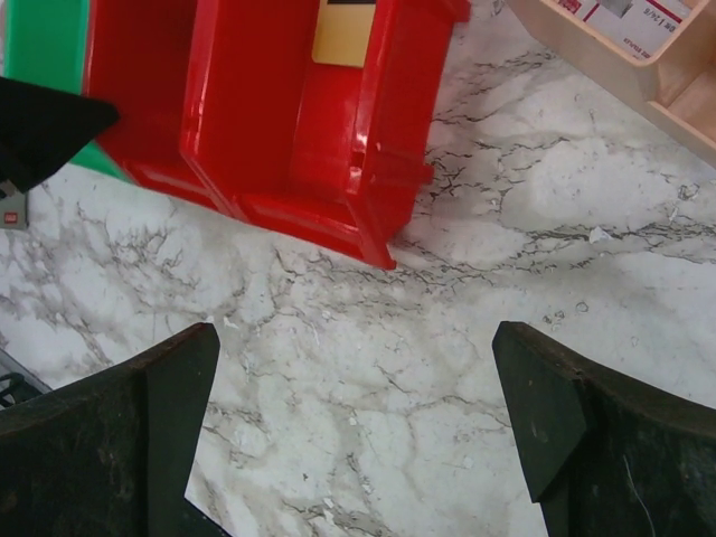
Would moving the gripper left take it toward the organizer at (304, 131)?
yes
If you start at the yellow-gold card and move toward the organizer at (304, 131) in the picture, do you go down or up?
down
